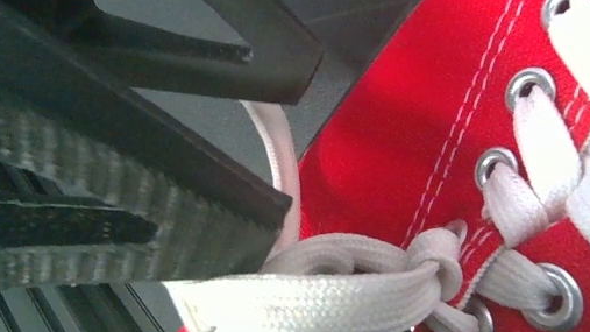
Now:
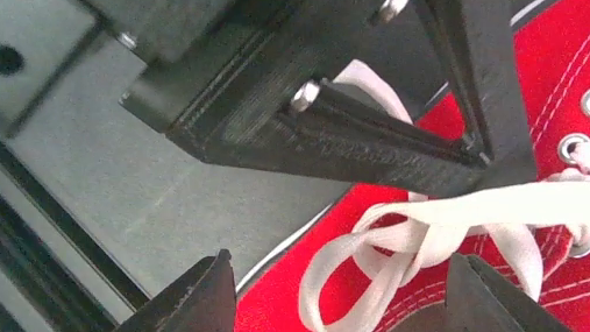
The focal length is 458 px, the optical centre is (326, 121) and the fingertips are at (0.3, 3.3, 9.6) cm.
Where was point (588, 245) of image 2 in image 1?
out of view
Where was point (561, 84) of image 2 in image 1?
[481, 70]
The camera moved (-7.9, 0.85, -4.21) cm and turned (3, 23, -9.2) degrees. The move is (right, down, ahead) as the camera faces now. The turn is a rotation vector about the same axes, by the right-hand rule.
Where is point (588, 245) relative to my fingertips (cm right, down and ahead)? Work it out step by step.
In image 1: out of view, so can't triangulate
Estimated depth ≈ 11.5 cm
Right of the camera = (x - centre x) × depth / focal length = (588 - 326) × 11.5 / 458 = 6.6 cm
Down from the camera = (y - centre y) × depth / focal length = (245 - 121) × 11.5 / 458 = 3.1 cm
Offset = (right, down, depth) - fingertips = (6.6, 3.1, 11.5) - (0.3, 3.3, 9.6) = (6.3, -0.2, 1.9) cm
Between the fingers? no
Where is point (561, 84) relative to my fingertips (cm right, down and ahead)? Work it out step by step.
In image 1: (481, 70)
Lens distortion: small
With the camera's turn undone = (481, 70) rotated by (-3, -23, 9.2) degrees = (296, 106)
Shift in x = 296 - 561 = -265 px
Pixels from centre = 296 - 326 = -30 px
Depth = (focal length × move right - pixels from centre × move ahead) / shift = (458 × (-7.9) - (-30) × (-4.21)) / (-265) = (-3618.2 - 126.3) / (-265) = -3744.5 / (-265) = 14.1 cm
Right of the camera = (x - centre x) × depth / focal length = (561 - 326) × 14.1 / 458 = 7.2 cm
Down from the camera = (y - centre y) × depth / focal length = (84 - 121) × 14.1 / 458 = -1.1 cm
Offset = (right, down, depth) - fingertips = (7.2, -1.1, 14.1) - (0.3, 3.3, 9.6) = (6.9, -4.4, 4.5) cm
Between the fingers? no
